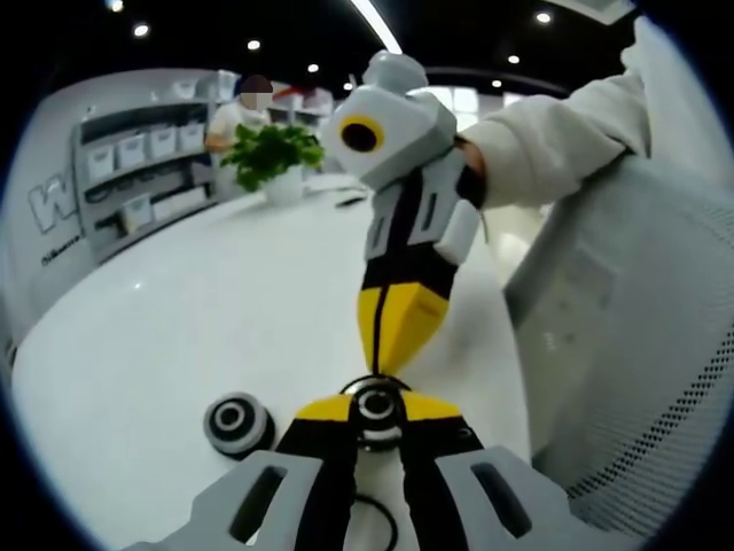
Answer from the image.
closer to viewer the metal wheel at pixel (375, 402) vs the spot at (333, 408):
The spot at (333, 408)
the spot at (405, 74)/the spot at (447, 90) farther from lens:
The spot at (447, 90)
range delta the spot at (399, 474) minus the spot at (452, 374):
-2.3 inches
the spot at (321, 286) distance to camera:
10.6 inches
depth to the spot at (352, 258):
12.9 inches
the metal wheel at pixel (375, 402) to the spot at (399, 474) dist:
1.7 inches
